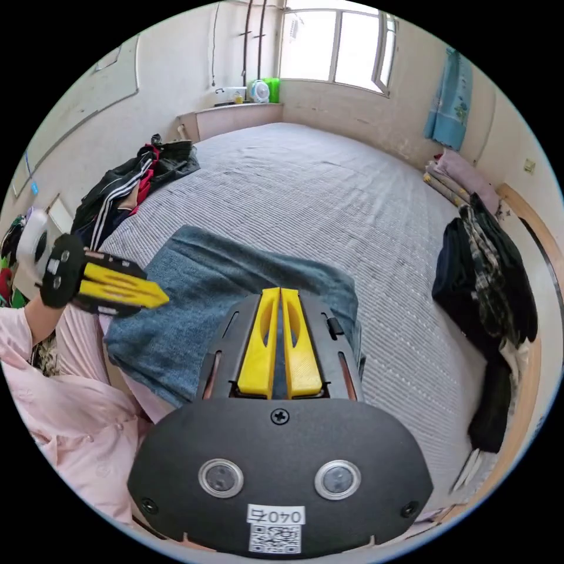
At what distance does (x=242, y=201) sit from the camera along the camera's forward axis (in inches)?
17.20

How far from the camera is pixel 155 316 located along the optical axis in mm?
219

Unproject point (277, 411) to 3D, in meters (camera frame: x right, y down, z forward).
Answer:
(-0.002, 0.041, 0.046)

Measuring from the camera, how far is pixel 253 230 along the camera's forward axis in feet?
1.22

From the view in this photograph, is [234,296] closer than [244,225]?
Yes

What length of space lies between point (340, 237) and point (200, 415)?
16.59 inches

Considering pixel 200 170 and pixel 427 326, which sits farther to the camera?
pixel 200 170

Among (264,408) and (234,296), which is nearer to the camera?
(264,408)

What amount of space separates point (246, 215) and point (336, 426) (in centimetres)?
44.4

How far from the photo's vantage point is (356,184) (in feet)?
1.83

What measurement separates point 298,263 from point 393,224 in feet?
1.32

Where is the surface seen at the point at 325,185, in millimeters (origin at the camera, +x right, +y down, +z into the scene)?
(155, -379, 521)

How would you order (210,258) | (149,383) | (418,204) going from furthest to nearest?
(418,204), (210,258), (149,383)

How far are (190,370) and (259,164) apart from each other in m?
0.77

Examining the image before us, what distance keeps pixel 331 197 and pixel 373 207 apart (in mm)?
156

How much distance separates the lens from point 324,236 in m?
0.38

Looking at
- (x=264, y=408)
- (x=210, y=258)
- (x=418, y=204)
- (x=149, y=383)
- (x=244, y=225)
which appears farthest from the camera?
(x=418, y=204)

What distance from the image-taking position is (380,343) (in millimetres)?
260

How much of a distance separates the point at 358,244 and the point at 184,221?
0.46m

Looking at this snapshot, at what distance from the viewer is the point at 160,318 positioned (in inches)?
8.61

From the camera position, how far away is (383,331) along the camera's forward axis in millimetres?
272

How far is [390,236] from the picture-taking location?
1.349 feet

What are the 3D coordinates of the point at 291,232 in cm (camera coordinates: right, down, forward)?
(2.1, -13.5, 37.8)
